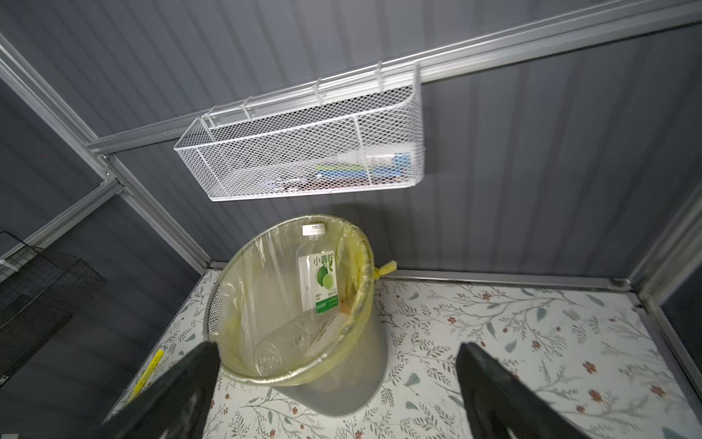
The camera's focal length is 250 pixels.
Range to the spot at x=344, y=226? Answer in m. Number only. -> 0.408
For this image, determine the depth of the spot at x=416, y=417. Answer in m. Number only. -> 0.432
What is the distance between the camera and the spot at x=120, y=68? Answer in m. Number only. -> 0.466
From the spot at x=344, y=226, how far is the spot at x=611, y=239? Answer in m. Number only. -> 0.489
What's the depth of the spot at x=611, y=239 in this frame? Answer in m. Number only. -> 0.446
